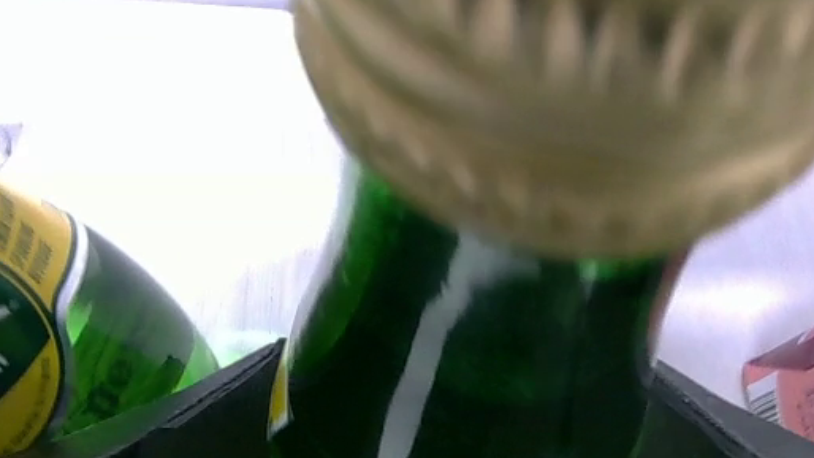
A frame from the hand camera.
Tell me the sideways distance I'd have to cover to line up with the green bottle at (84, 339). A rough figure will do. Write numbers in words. left five centimetres
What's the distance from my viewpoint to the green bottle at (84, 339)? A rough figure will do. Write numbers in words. nine centimetres
